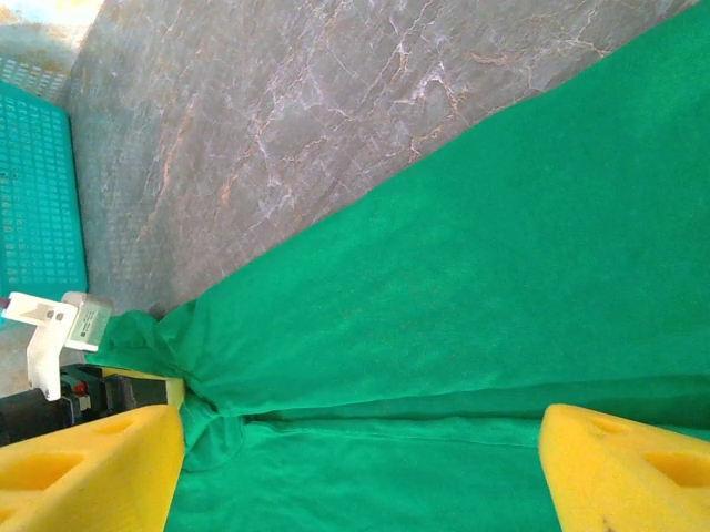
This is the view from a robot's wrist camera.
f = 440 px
Let me know the depth of the spot at pixel (60, 91). [centimeters] Use a full sentence.
The z-distance from the camera to the spot at pixel (60, 91) is 66.2 centimetres.
What distance is there between the cloth located at (466, 288) and the basket located at (38, 190)? [centimeters] Use a full sentence.
The distance from the cloth located at (466, 288) to the basket located at (38, 190) is 59.4 centimetres.
How far is the basket located at (38, 190) from me, looking through this camera? [centimeters] Use a full sentence.
The range from the camera to the basket located at (38, 190) is 56.2 centimetres.
Distance of the cloth located at (466, 288) from the lens? [centimeters] Use a full sentence.
In camera coordinates, the cloth located at (466, 288) has a depth of 22.3 centimetres.
Estimate how far from the lens the spot at pixel (127, 229) is. [centimeters] Use a full sentence.
The spot at pixel (127, 229) sits 50.6 centimetres from the camera.
